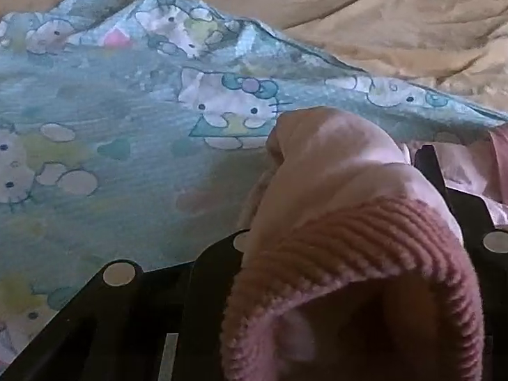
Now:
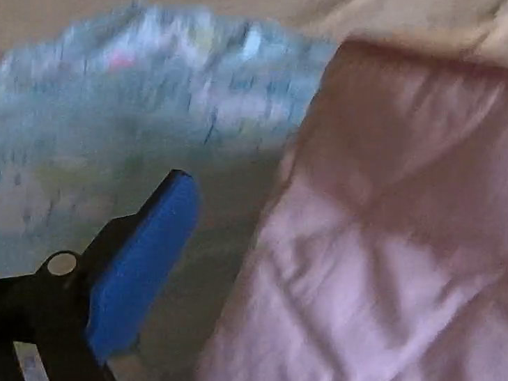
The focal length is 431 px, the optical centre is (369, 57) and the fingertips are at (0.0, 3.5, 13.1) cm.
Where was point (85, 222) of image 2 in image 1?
[67, 198]
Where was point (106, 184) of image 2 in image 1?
[91, 162]
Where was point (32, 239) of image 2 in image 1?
[14, 208]
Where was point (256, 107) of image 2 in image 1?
[244, 105]
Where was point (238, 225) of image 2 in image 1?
[221, 218]
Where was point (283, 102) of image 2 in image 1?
[270, 103]
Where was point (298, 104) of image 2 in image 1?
[285, 106]
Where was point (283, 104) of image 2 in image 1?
[270, 105]
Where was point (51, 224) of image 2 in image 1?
[34, 196]
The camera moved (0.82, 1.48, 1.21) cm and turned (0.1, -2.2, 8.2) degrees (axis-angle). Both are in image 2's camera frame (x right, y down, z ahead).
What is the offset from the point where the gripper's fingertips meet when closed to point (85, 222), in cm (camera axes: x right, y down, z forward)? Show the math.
Match in image 1: (67, 198)
Lens distortion: large, but it mostly cancels out here
Corrected for the turn = (67, 198) rotated by (-0.1, 2.2, -8.2) degrees = (113, 235)
Shift in x = 113 - 85 = 28 px
Pixels from centre = 113 - 369 = -256 px
Depth = (focal length * move right - pixels from centre * move ahead) / shift = (431 * 0.82 - (-256) * 1.21) / 28 = (353.42 - (-309.76)) / 28 = 663.18 / 28 = 23.7 cm
Right of the camera: about -19.9 cm
Down from the camera: about 11.6 cm
From the fingertips = (right, down, depth) - fingertips = (-19.9, 11.6, 23.7) - (0.0, 3.5, 13.1) = (-19.9, 8.1, 10.6) cm
Between the fingers? no
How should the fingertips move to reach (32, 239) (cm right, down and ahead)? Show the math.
Match in image 1: (14, 208)
Lens distortion: large, but it mostly cancels out here
Corrected for the turn = (14, 208) rotated by (-0.1, 2.2, -8.2) degrees = (65, 251)
Shift in x = 65 - 32 = 33 px
Pixels from centre = 65 - 369 = -304 px
Depth = (focal length * move right - pixels from centre * move ahead) / shift = (431 * 0.82 - (-304) * 1.21) / 33 = (353.42 - (-367.84)) / 33 = 721.26 / 33 = 21.9 cm
Right of the camera: about -24.5 cm
Down from the camera: about 13.2 cm
From the fingertips = (right, down, depth) - fingertips = (-24.5, 13.2, 21.9) - (0.0, 3.5, 13.1) = (-24.5, 9.7, 8.8) cm
Between the fingers? no
